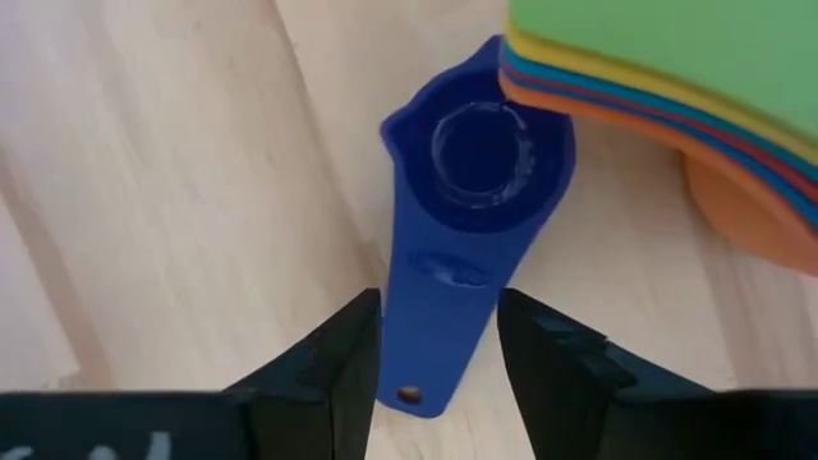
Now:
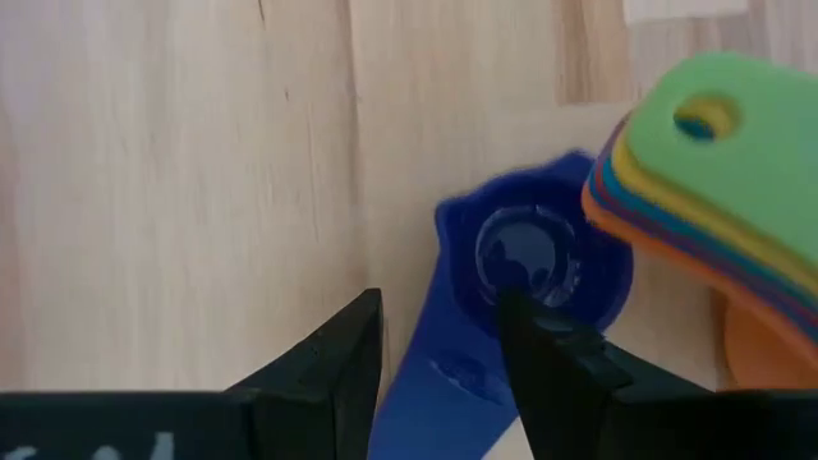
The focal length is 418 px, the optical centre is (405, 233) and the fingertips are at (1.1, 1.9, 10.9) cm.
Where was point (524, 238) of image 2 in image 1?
[473, 134]
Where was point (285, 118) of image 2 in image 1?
[235, 86]
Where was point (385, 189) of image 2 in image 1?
[341, 124]
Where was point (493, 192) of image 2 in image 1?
[428, 97]
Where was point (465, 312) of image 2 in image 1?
[435, 217]
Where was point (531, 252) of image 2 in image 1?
[483, 146]
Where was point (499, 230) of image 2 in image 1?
[449, 133]
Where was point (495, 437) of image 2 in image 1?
[486, 316]
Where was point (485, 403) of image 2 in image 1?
[469, 288]
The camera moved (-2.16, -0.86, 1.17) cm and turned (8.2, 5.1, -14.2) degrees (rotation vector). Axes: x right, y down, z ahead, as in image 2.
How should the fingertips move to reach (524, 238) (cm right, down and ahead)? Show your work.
Match in image 1: (473, 134)
Lens distortion: small
Without the rotation = (473, 134) rotated by (-8.2, -5.1, 14.2) degrees = (449, 210)
Shift in x = 449 - 524 = -75 px
Pixels from centre = 449 - 405 = 44 px
Depth = (focal length * move right - pixels from centre * move ahead) / shift = (418 * (-2.16) - 44 * 1.17) / (-75) = (-902.88 - 51.48) / (-75) = -954.36 / (-75) = 12.7 cm
Right of the camera = (x - centre x) * depth / focal length = (524 - 405) * 12.7 / 418 = 3.6 cm
Down from the camera = (y - centre y) * depth / focal length = (238 - 233) * 12.7 / 418 = 0.2 cm
From the fingertips = (right, down, depth) - fingertips = (3.6, 0.2, 12.7) - (1.1, 1.9, 10.9) = (2.5, -1.7, 1.8) cm
Is that point where the fingertips would close? no
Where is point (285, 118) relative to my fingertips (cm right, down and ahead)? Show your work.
Match in image 1: (235, 86)
Lens distortion: small
Without the rotation = (235, 86) rotated by (-8.2, -5.1, 14.2) degrees = (234, 105)
Shift in x = 234 - 285 = -51 px
Pixels from centre = 234 - 405 = -171 px
Depth = (focal length * move right - pixels from centre * move ahead) / shift = (418 * (-2.16) - (-171) * 1.17) / (-51) = (-902.88 - (-200.07)) / (-51) = -702.81 / (-51) = 13.8 cm
Right of the camera = (x - centre x) * depth / focal length = (285 - 405) * 13.8 / 418 = -4.0 cm
Down from the camera = (y - centre y) * depth / focal length = (118 - 233) * 13.8 / 418 = -3.8 cm
From the fingertips = (right, down, depth) - fingertips = (-4.0, -3.8, 13.8) - (1.1, 1.9, 10.9) = (-5.1, -5.7, 2.9) cm
Is that point where the fingertips would close? no
